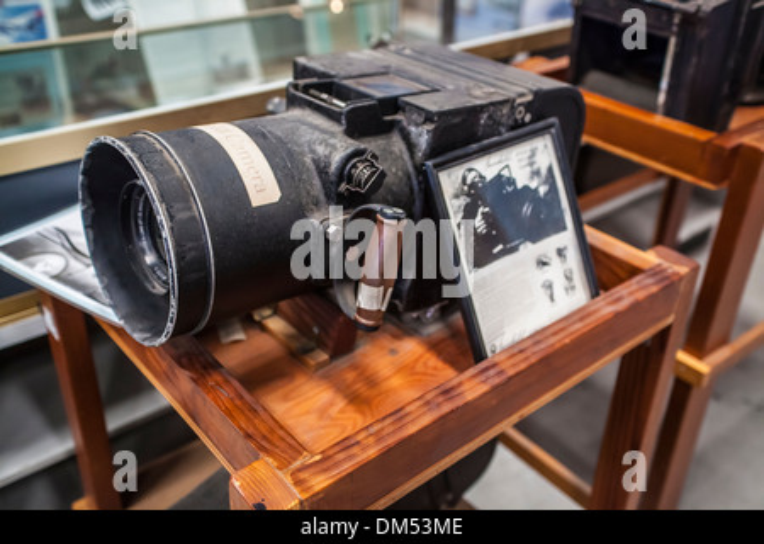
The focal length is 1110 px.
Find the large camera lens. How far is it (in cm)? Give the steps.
Pixel: (146, 237)
Edge pixels: (117, 140), (175, 334)
Span in the image = √((175 − 117)² + (334 − 140)²) = 202 px
Physical span ≈ 21.8 cm
Distance from the camera = focal length × physical span ÷ span in the image = 1110 × 21.8 ÷ 202 = 119.8 cm
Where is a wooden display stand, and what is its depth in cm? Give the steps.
Pixel: (394, 391)
Edge pixels: (73, 432), (674, 356)
Span in the image = √((674 − 73)² + (432 − 356)²) = 606 px
Physical span ≈ 66.8 cm
Distance from the camera = focal length × physical span ÷ span in the image = 1110 × 66.8 ÷ 606 = 122.4 cm
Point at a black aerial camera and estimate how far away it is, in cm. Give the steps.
Pixel: (287, 174)
Edge pixels: (94, 266), (569, 85)
Span in the image = √((569 − 94)² + (266 − 85)²) = 508 px
Physical span ≈ 54.6 cm
Distance from the camera = focal length × physical span ÷ span in the image = 1110 × 54.6 ÷ 508 = 119.3 cm
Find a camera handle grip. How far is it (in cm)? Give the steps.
Pixel: (374, 267)
Edge pixels: (359, 327), (387, 206)
Span in the image = √((387 − 359)² + (327 − 206)²) = 124 px
Physical span ≈ 12.6 cm
Distance from the camera = focal length × physical span ÷ span in the image = 1110 × 12.6 ÷ 124 = 112.8 cm
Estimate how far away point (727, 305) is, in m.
1.67
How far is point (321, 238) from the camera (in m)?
1.16
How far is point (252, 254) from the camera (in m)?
1.12
